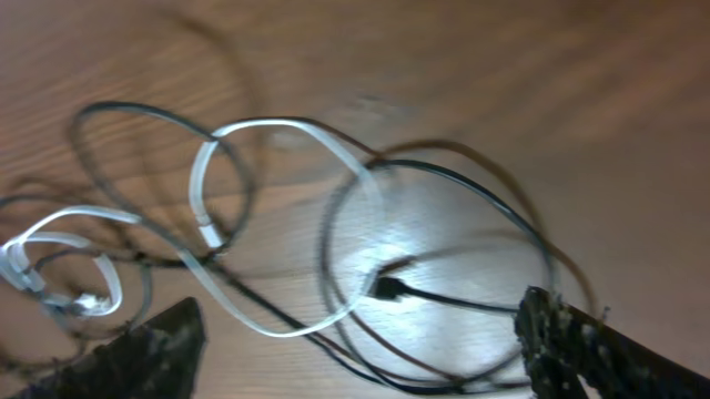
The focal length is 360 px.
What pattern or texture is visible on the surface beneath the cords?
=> The surface has a streaked, wood-like grain.
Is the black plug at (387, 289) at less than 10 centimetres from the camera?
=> no
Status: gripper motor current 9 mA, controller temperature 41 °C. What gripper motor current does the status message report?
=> 9 mA
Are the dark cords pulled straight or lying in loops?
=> Lying in loops
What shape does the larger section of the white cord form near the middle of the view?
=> A rounded loop
